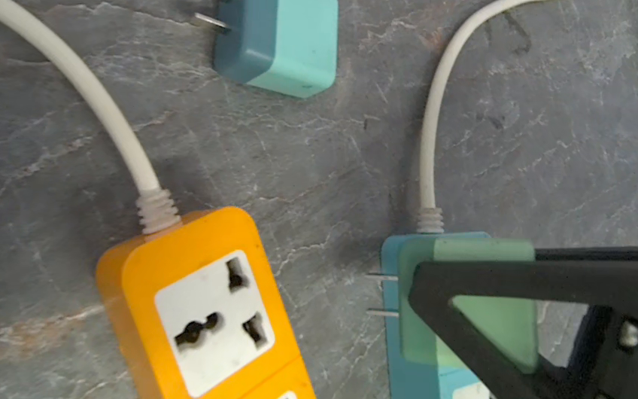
**Question:** Could you check which is nearer to the camera, the spot at pixel (x=287, y=339) or the spot at pixel (x=596, y=166)?
**Answer:** The spot at pixel (x=287, y=339).

**Question:** Is the spot at pixel (x=375, y=53) nearer the camera than the spot at pixel (x=574, y=190), or is it the reverse?
**Answer:** The spot at pixel (x=375, y=53).

**Question:** In this picture, how far from the camera is the spot at pixel (x=272, y=328)?
**Answer:** 17.7 cm.

**Question:** how far away is the spot at pixel (x=62, y=66) from the camera in this shot
**Answer:** 16.2 cm.

**Question:** The spot at pixel (x=350, y=173) is less than 11 cm from camera, true?
**Answer:** No.

